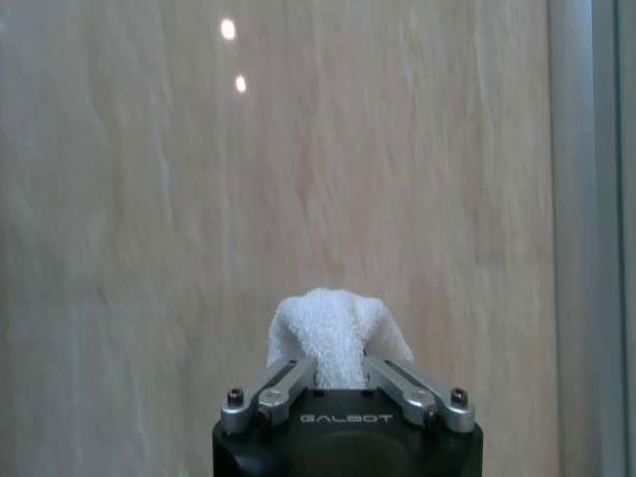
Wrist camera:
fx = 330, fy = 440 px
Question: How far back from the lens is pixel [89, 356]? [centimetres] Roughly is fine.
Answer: 26

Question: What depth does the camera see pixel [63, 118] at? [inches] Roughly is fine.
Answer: 10

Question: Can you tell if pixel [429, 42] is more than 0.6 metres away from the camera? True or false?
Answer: False

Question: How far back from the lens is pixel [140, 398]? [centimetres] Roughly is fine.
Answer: 26

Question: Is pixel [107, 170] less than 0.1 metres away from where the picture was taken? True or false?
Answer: False

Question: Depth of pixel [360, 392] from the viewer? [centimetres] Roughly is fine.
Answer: 15

